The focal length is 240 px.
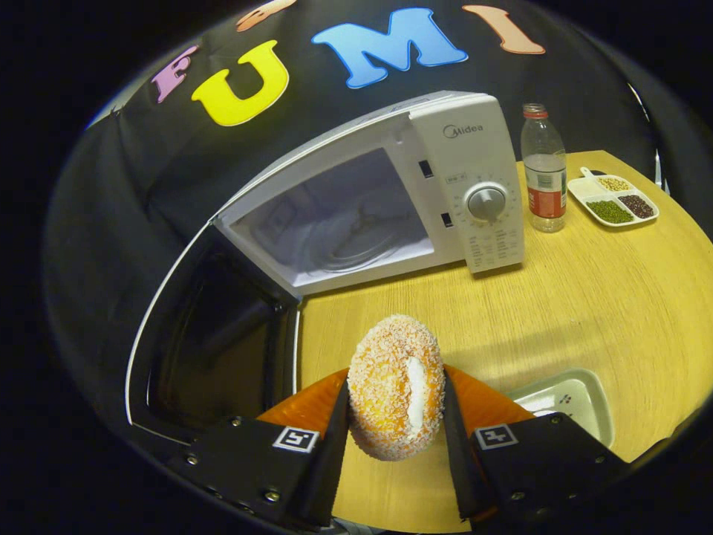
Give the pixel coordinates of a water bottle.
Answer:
[543,171]

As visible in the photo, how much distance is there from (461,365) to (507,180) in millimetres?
230

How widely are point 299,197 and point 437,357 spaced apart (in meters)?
0.474

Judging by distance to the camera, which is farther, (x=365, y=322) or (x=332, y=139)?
(x=365, y=322)

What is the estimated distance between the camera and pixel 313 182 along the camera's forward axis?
0.494 metres

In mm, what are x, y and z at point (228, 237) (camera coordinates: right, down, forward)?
(-206, -54, 335)

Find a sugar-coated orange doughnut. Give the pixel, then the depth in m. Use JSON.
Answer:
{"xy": [396, 386], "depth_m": 0.101}

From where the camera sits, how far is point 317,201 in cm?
51.9

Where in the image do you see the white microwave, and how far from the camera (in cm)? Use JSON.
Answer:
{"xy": [468, 148], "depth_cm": 16.3}

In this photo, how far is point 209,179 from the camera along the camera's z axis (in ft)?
2.067

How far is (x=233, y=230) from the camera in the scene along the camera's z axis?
0.333 metres

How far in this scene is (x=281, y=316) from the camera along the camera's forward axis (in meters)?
0.374

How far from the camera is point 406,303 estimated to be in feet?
1.085

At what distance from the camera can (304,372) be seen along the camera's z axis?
331mm

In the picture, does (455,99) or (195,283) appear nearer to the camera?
(455,99)

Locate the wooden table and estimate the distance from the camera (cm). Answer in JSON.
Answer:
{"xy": [586, 297], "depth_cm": 18.1}

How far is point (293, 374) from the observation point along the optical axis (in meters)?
0.311

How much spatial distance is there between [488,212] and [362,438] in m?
0.239

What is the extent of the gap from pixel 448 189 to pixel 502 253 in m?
0.124

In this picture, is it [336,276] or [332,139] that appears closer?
[332,139]

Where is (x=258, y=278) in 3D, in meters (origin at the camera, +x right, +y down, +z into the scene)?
(-0.165, 0.019, 0.375)
